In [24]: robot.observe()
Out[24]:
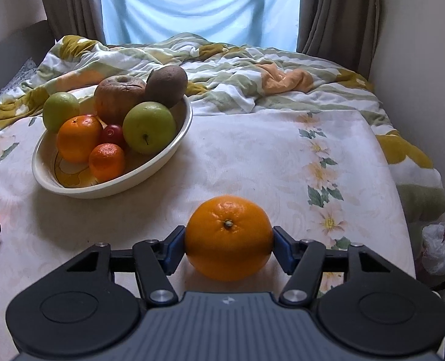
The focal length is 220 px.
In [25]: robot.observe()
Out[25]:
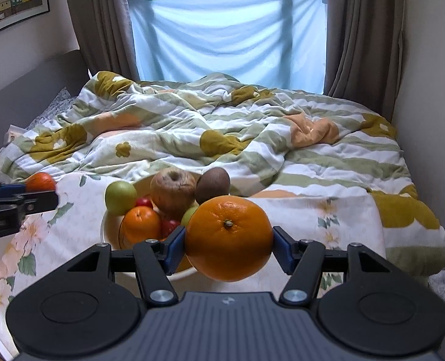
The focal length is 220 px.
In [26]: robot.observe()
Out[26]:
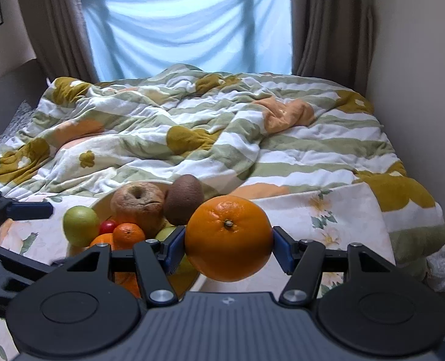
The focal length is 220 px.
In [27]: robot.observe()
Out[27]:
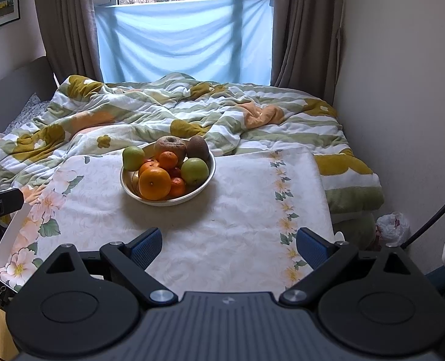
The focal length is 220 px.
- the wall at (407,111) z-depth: 60 centimeters
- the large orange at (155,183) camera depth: 37 centimeters
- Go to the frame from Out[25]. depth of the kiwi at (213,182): 30 centimeters
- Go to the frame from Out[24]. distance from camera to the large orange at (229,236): 11 centimeters
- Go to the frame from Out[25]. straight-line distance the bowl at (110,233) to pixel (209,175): 17 centimeters
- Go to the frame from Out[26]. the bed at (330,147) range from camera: 64 centimeters
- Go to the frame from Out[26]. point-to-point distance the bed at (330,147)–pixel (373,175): 17 centimeters
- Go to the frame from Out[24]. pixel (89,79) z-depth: 72 centimeters
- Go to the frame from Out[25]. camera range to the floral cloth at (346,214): 31 centimeters
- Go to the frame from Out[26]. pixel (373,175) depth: 52 centimeters
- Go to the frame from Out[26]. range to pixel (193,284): 21 centimeters
